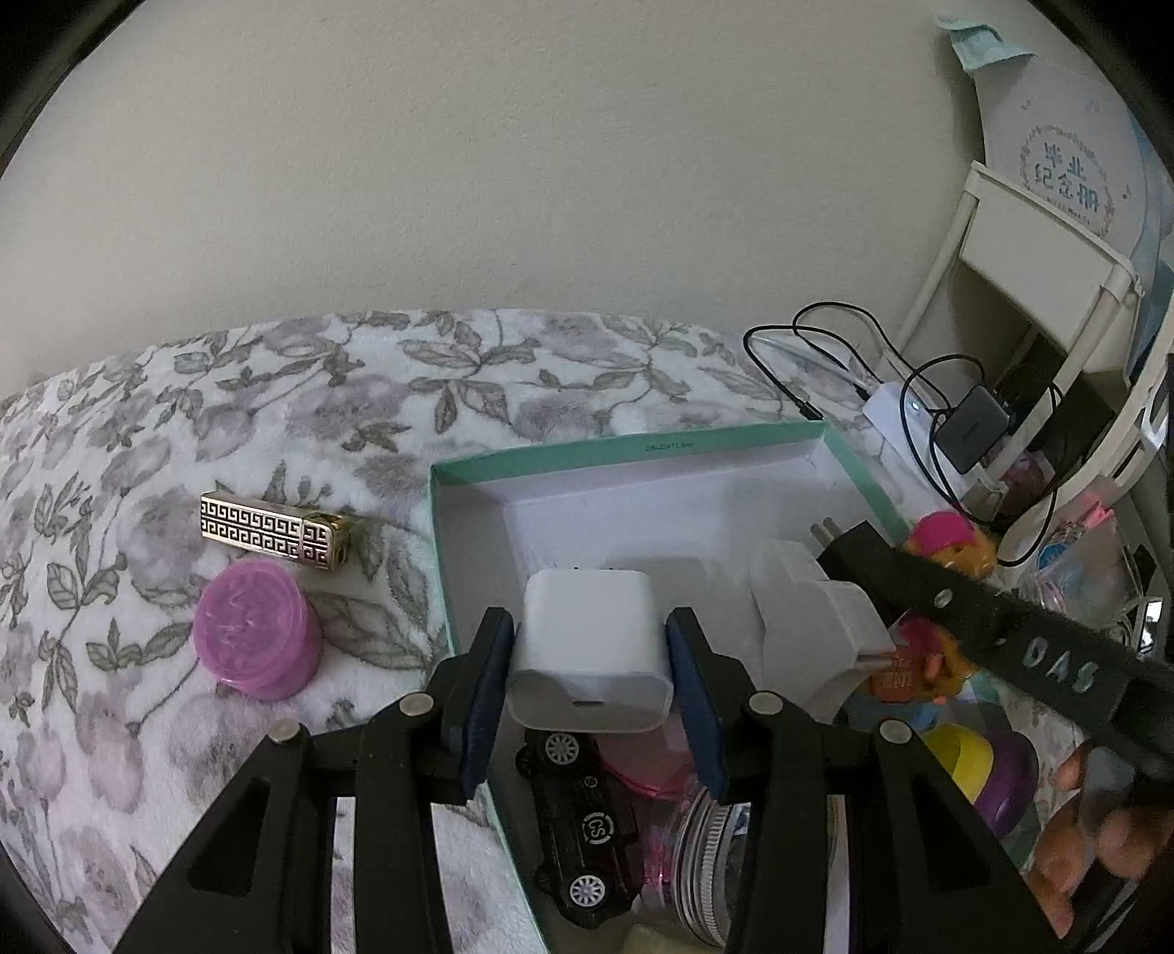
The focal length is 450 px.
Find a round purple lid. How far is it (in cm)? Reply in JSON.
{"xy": [250, 614], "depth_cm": 12.5}
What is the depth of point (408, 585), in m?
0.17
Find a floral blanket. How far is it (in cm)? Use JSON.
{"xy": [250, 389], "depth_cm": 22.6}
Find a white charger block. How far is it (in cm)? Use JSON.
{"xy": [588, 667], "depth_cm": 10.3}
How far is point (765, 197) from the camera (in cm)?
30.2
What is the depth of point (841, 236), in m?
0.33
